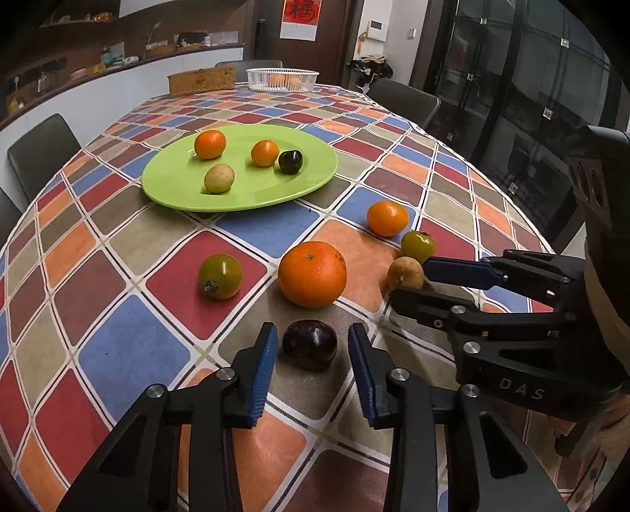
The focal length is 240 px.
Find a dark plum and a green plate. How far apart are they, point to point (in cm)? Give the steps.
Dark plum: pixel (310, 345), depth ≈ 11.1 cm
Green plate: pixel (315, 181), depth ≈ 20.9 cm
Gap in the image plane ≈ 11.4 cm
Depth gap = 20.9 - 11.1 = 9.8 cm
Distance = √(gap in the image plane² + depth gap²) = √(11.4² + 9.8²) = 15.0 cm
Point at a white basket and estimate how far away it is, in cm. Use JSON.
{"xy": [282, 80], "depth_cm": 58.6}
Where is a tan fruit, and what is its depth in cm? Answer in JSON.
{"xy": [404, 273], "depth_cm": 14.7}
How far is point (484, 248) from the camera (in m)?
0.217
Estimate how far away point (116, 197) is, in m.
0.201
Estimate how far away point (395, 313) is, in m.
0.151
